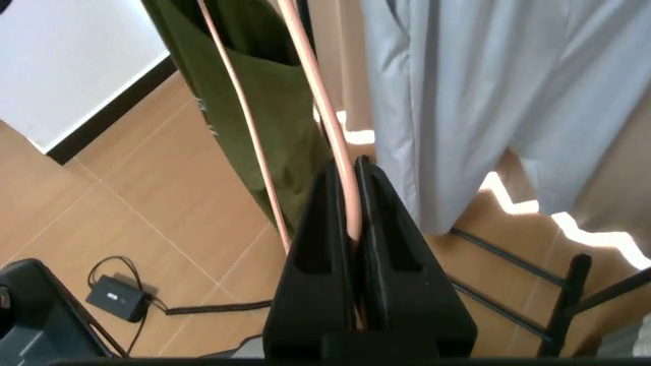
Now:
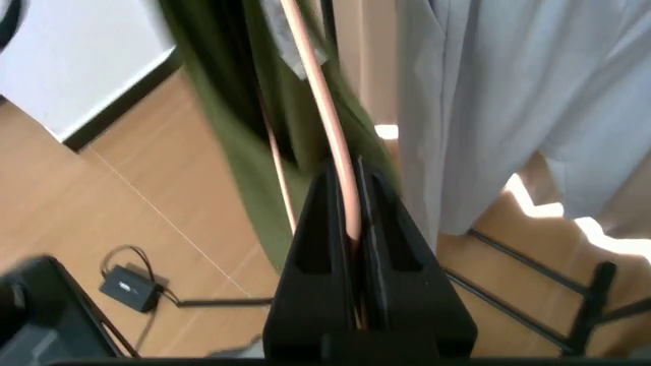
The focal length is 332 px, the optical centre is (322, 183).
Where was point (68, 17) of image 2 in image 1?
[51, 29]
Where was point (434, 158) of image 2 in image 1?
[408, 155]
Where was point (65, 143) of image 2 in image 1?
[49, 155]
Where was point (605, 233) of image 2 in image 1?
[579, 227]
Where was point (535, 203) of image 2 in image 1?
[514, 201]
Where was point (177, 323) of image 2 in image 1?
[166, 331]
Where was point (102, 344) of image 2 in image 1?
[91, 344]
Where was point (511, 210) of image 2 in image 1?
[491, 208]
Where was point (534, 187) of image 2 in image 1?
[512, 185]
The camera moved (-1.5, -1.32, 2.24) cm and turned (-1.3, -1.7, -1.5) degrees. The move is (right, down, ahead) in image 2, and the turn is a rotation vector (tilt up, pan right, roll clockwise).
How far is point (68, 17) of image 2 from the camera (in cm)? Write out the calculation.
Same point in image 1: (51, 29)
Lens distortion: small
With the camera's turn undone = (51, 29) rotated by (1.3, 1.7, 1.5) degrees = (68, 17)
Parallax in x = 68 - 68 = 0 px, too small to triangulate
Depth by eye ≈ 152.9 cm
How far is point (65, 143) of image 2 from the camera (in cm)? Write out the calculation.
Same point in image 1: (49, 155)
Lens distortion: small
With the camera's turn undone = (49, 155) rotated by (1.3, 1.7, 1.5) degrees = (65, 141)
Parallax in y = 141 - 143 = -2 px, too small to triangulate
Depth by eye ≈ 166.7 cm
